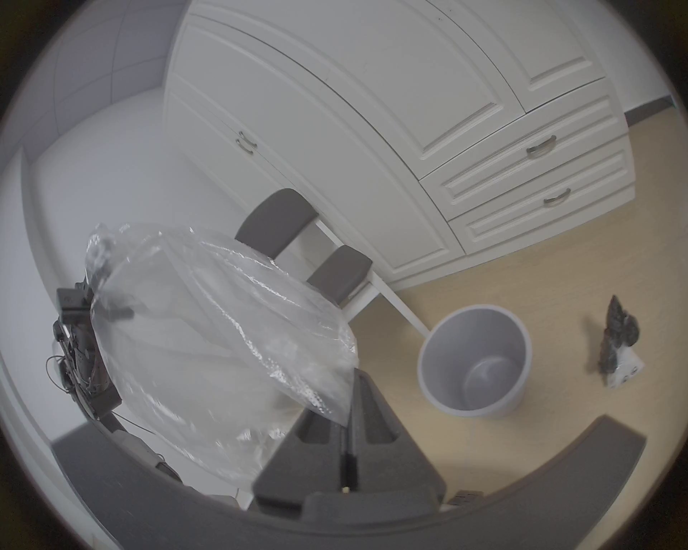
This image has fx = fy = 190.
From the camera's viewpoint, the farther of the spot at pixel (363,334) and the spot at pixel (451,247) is the spot at pixel (363,334).
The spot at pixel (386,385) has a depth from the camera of 64 centimetres.
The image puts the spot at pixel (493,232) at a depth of 56 centimetres.
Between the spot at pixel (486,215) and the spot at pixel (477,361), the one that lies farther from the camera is the spot at pixel (486,215).
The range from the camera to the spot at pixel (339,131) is 52 centimetres.
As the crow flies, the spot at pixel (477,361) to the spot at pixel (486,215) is 48 centimetres.
